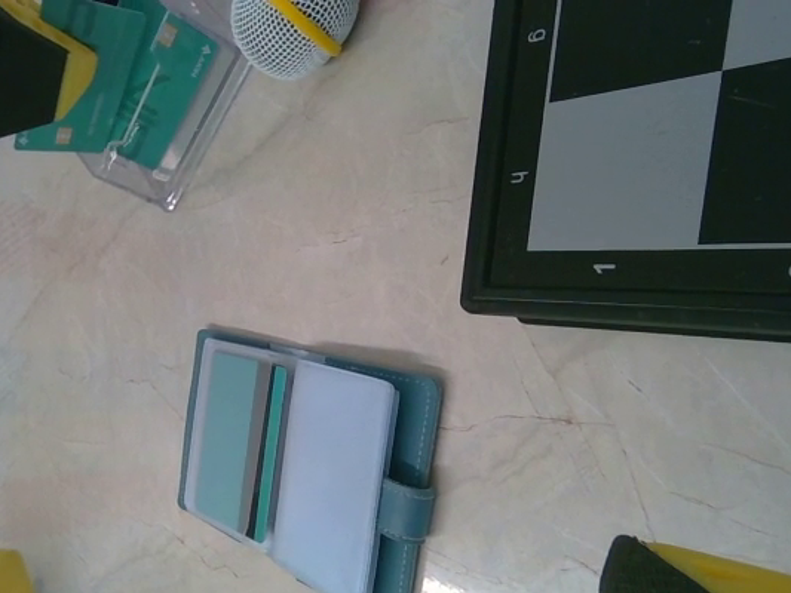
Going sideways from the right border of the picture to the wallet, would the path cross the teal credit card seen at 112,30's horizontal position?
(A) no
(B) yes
A
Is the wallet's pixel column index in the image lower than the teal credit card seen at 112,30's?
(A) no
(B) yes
A
